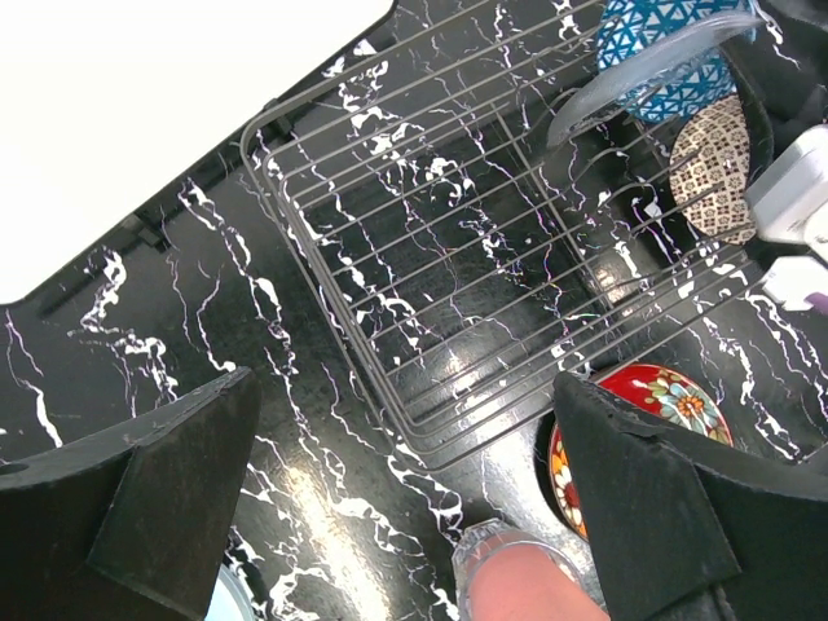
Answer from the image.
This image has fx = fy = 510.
Q1. Someone directly behind the camera, looking where it looks, wants to face the red floral plate at (660, 391). Should they turn left or right?
A1. Right.

Q2. Which half of the photo, right or left, would you crop off to get rid of the part of the red floral plate at (660, 391)?
A2. Right.

